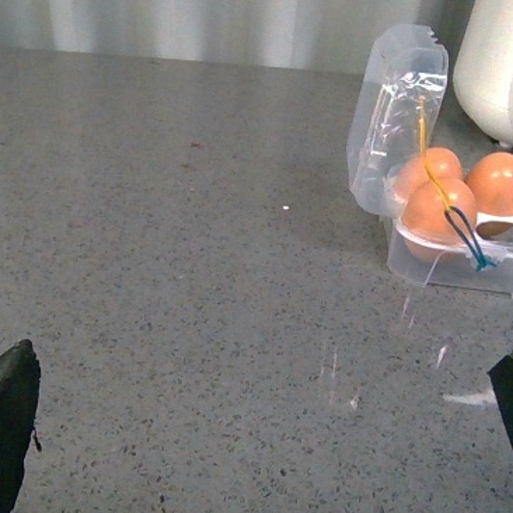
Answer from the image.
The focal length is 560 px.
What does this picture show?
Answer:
An open clear plastic carton holding brown eggs sits on a speckled grey surface, with dark gripper tips at the lower edges of the view.
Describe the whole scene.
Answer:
A speckled grey surface fills most of the view and is largely empty. On the right is an open clear plastic carton of brown eggs, with a yellow and blue cord-like strip across it and a rounded white object behind it. A pale, curtain-like backdrop runs along the top, and dark gripper tips show at the lower left and right.
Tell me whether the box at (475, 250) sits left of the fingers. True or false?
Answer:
false
